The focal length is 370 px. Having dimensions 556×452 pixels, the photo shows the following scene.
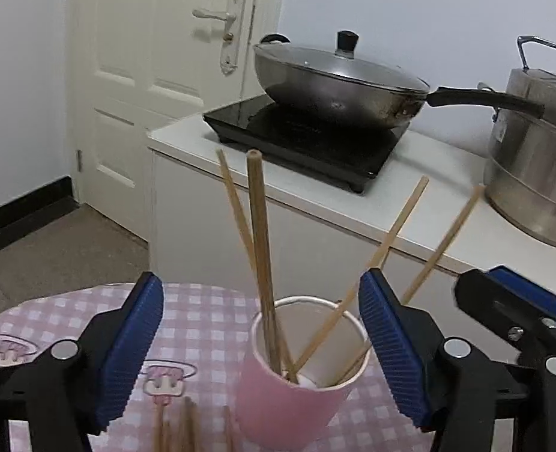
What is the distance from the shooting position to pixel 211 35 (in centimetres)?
94.9

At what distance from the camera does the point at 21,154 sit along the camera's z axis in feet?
4.244

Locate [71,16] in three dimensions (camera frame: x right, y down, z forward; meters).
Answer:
(-0.840, -0.827, 1.160)

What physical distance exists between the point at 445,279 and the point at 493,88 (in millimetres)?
526

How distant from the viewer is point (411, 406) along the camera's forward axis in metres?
0.077

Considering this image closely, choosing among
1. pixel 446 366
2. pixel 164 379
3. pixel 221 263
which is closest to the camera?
pixel 446 366

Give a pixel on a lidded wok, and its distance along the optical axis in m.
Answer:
(337, 88), 0.493 m

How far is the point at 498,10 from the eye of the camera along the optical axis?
1.974 feet

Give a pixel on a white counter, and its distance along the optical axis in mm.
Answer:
(439,196), 550 mm

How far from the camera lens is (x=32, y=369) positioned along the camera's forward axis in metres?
0.066

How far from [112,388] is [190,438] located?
224 mm

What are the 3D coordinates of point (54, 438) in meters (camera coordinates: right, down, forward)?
(-0.041, 0.042, 0.052)

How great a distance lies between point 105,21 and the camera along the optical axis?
109.6 cm

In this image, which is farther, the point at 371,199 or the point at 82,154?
the point at 82,154

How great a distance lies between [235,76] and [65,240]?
39.61 inches

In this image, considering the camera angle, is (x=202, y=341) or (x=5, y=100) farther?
(x=5, y=100)

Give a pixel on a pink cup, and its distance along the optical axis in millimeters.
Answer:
(295, 397), 207 millimeters

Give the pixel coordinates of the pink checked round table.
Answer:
(18,352)

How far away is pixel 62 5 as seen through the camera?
113.1cm

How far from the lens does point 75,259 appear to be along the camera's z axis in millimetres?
1315

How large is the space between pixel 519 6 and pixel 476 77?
20.1 cm
